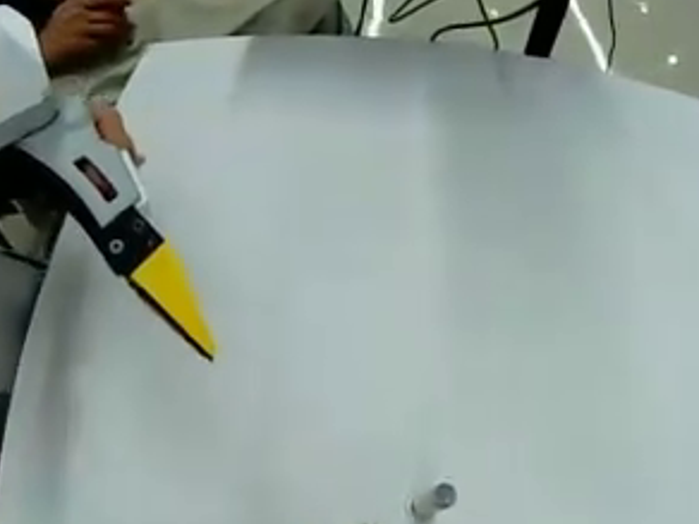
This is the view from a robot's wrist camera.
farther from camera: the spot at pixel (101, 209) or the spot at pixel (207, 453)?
the spot at pixel (207, 453)

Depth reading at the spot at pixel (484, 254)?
33.0 cm

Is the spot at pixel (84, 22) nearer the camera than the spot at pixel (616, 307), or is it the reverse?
the spot at pixel (616, 307)

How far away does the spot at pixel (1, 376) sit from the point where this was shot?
27.6 cm

